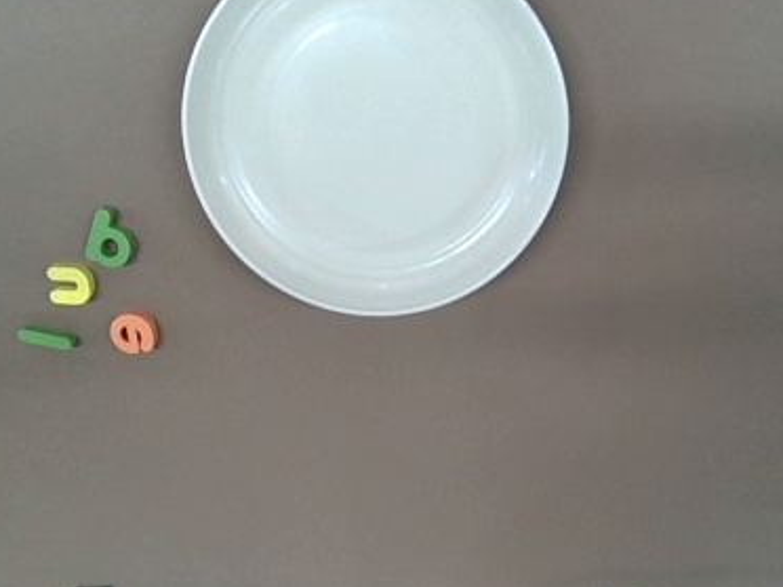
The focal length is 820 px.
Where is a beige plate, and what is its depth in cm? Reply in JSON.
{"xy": [373, 118], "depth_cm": 43.5}
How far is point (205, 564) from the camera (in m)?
0.55
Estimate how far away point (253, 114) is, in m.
0.43
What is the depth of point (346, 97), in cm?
43.1
